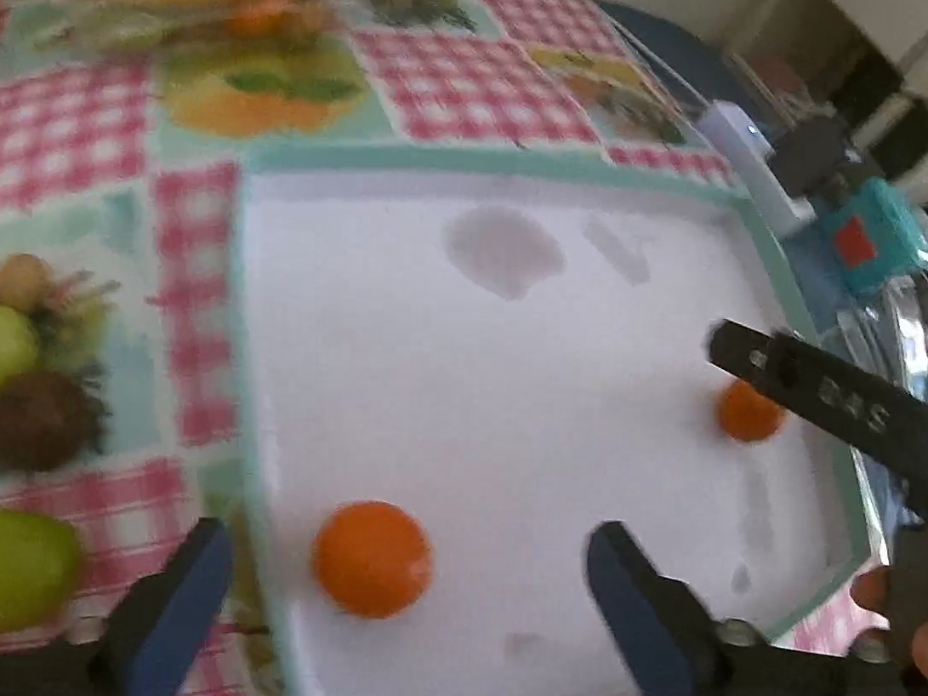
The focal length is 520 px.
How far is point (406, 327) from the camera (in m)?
0.201
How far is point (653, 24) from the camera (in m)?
0.418
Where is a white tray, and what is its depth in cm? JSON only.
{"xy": [521, 409], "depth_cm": 20.1}
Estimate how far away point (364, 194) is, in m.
0.215
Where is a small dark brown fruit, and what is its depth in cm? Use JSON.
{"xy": [39, 420], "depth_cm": 13.3}
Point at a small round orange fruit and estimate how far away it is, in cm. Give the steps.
Pixel: (370, 555)
Endpoints: (330, 516), (415, 601)
Span in pixels = sqrt((415 - 330)^2 + (601 - 516)^2) = 120 px
True span ≈ 3.5 cm
Depth = focal length * true span / span in pixels = 520 * 3.5 / 120 = 15.2 cm
